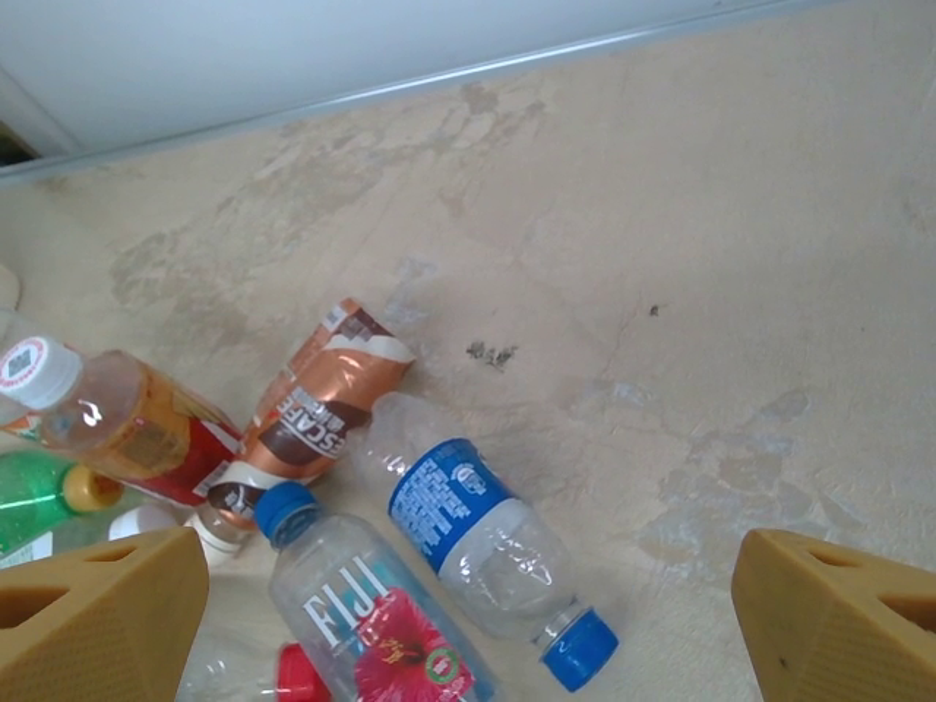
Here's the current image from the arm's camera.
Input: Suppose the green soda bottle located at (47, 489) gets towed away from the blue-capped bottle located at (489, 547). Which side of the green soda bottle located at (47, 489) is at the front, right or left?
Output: left
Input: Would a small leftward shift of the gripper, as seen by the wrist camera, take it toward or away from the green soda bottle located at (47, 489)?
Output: toward
